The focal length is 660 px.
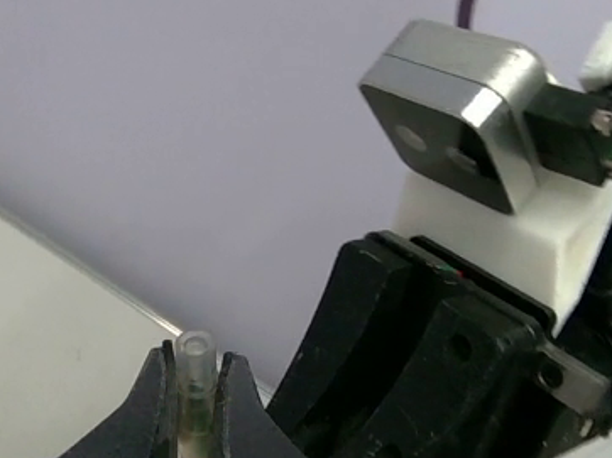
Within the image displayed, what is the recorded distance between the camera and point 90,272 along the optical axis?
0.798m

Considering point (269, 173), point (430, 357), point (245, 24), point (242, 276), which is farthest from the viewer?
point (242, 276)

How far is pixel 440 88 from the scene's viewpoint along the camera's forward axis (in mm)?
162

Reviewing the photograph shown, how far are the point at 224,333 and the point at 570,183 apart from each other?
0.711m

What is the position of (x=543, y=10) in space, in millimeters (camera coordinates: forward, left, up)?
(646, -214, 197)

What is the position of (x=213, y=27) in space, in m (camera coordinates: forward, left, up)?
(0.718, 0.099, 0.213)

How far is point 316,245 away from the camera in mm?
778

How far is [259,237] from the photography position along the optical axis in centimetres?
79.0

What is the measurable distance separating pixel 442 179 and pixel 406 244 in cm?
2.1

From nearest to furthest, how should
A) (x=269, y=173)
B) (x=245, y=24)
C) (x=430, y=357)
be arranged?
(x=430, y=357) → (x=245, y=24) → (x=269, y=173)

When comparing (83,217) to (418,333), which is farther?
(83,217)

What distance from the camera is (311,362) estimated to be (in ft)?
0.620

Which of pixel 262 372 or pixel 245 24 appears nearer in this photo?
pixel 245 24

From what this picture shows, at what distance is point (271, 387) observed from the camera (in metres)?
0.841

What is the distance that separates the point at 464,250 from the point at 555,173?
0.032 meters

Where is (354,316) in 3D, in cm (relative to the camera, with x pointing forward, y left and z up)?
(18.5, -1.3, -2.5)

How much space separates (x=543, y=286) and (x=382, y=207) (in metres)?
0.574

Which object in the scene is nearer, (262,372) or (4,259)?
(4,259)

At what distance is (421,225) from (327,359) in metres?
0.050

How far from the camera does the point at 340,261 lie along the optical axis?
0.192 m

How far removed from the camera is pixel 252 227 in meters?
0.786

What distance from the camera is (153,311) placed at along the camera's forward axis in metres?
0.815

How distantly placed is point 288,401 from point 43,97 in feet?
2.329
